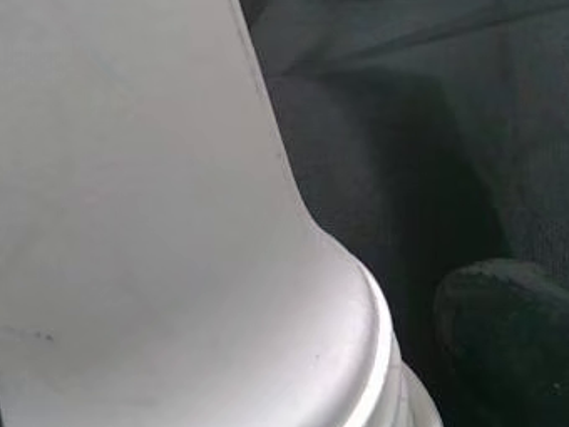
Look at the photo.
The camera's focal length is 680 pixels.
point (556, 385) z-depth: 3 in
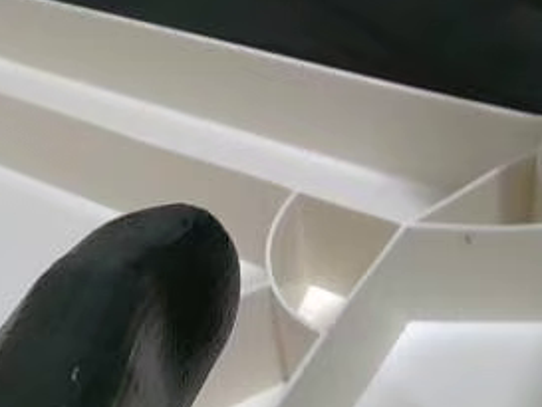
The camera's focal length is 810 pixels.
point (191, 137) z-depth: 10 in
